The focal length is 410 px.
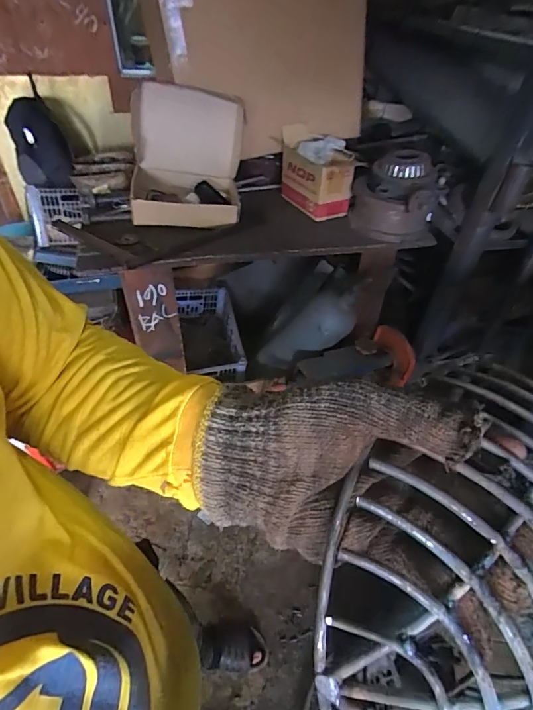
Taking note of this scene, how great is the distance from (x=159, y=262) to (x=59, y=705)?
0.835 meters

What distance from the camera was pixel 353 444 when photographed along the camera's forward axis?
0.201 m

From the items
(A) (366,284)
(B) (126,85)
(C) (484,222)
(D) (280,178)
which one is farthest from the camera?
(B) (126,85)

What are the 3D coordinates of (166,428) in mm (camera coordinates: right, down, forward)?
(-58, 43, 241)

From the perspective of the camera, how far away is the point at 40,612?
0.703 feet

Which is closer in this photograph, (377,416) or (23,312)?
(377,416)

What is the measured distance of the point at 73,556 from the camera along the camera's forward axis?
9.79 inches

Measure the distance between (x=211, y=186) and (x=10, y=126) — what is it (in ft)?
2.880

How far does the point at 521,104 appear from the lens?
1.094 meters

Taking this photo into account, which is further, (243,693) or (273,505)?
(243,693)

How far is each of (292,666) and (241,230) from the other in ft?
3.699

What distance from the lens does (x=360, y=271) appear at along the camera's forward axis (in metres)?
1.135

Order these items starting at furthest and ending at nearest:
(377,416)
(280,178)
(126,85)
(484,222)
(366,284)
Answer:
(126,85) → (280,178) → (366,284) → (484,222) → (377,416)

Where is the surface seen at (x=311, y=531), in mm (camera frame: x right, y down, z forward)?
(22, 87, 204)

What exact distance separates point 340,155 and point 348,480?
1138 mm

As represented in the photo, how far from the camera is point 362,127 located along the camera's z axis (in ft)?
5.316

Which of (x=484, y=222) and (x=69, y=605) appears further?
(x=484, y=222)

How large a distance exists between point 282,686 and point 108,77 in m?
2.045

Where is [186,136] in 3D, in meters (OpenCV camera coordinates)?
(-0.212, -0.581, 1.100)

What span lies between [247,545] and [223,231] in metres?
0.922

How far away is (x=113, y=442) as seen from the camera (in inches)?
10.41

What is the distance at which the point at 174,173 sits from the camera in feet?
3.831

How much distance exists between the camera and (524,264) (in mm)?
1114
